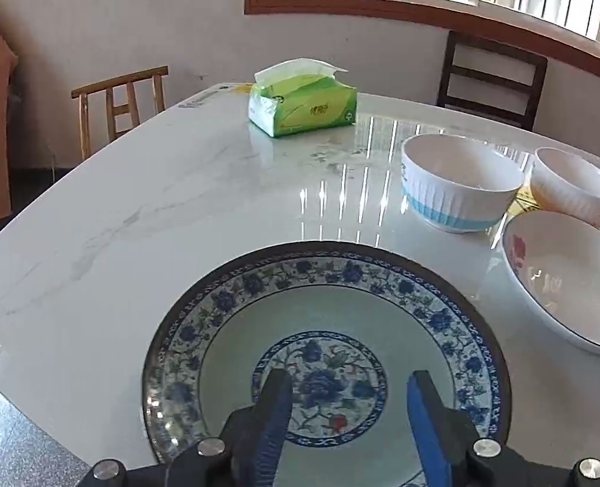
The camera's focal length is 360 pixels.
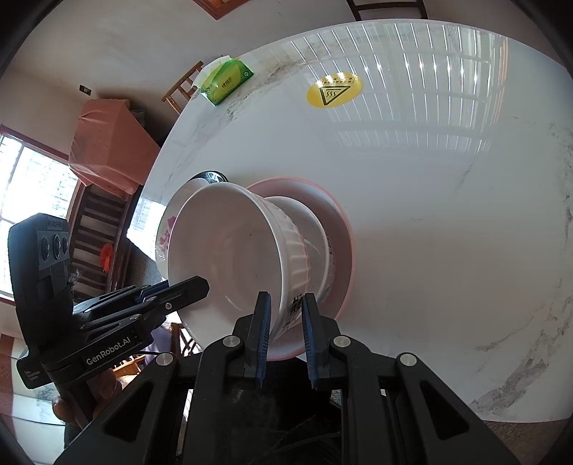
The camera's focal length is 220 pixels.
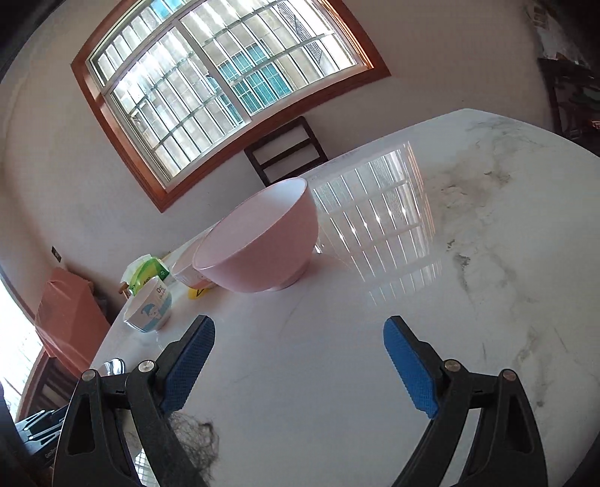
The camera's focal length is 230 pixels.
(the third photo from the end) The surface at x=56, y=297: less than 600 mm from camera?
Yes.
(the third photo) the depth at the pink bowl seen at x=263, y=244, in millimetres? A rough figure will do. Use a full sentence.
The estimated depth of the pink bowl seen at x=263, y=244 from the camera is 176 mm.
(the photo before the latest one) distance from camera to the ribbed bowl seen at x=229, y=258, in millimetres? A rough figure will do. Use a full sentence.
The range from the camera to the ribbed bowl seen at x=229, y=258 is 181 mm.
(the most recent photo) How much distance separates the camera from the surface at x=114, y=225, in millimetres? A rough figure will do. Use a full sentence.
Relative to the camera, the surface at x=114, y=225 sits at a depth of 1331 mm.
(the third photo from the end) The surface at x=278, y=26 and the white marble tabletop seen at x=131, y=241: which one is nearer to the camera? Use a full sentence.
Between the white marble tabletop seen at x=131, y=241 and the surface at x=278, y=26, the nearer to the camera turns out to be the white marble tabletop seen at x=131, y=241.
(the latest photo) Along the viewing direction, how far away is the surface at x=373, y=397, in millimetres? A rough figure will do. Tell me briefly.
The surface at x=373, y=397 sits 117 mm from the camera.
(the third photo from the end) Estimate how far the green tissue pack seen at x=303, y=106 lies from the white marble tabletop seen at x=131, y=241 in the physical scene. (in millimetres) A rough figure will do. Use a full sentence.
Between the white marble tabletop seen at x=131, y=241 and the green tissue pack seen at x=303, y=106, the distance is 281 mm.
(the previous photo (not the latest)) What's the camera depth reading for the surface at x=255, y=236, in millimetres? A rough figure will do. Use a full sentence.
Measured from the camera, the surface at x=255, y=236 is 173 mm away.
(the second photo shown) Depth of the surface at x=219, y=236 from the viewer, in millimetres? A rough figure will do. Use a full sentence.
The surface at x=219, y=236 appears at a camera distance of 174 mm.
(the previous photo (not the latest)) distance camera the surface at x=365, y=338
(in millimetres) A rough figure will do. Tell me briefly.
The surface at x=365, y=338 is at a depth of 187 mm.
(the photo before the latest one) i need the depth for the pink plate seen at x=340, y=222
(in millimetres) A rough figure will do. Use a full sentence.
From where the picture was taken, the pink plate seen at x=340, y=222 is about 171 mm away.
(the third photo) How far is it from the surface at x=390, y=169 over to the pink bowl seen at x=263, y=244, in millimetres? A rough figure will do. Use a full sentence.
The distance of the surface at x=390, y=169 from the pink bowl seen at x=263, y=244 is about 276 mm.
